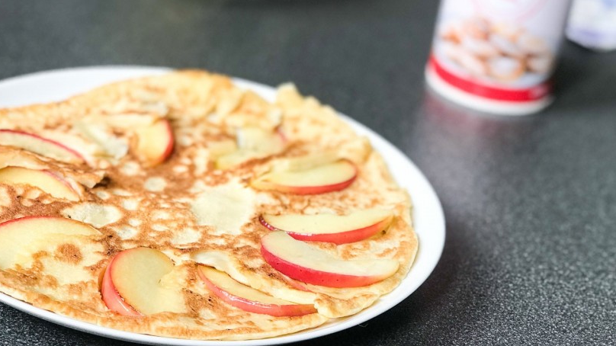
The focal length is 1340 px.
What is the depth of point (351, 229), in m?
0.657
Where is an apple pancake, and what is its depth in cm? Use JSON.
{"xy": [167, 208], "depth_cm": 66.3}
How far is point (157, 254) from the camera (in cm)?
61.9
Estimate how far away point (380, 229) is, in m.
0.664
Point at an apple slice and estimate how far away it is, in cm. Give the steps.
Pixel: (322, 263)
Edges: (261, 249), (390, 275)
Span in the image = √((390 - 261)² + (275 - 249)²) = 132 px
Actual span ≈ 6.2 cm
Distance = focal length · actual span / span in the image = 1340 · 6.2 / 132 = 62.9 cm
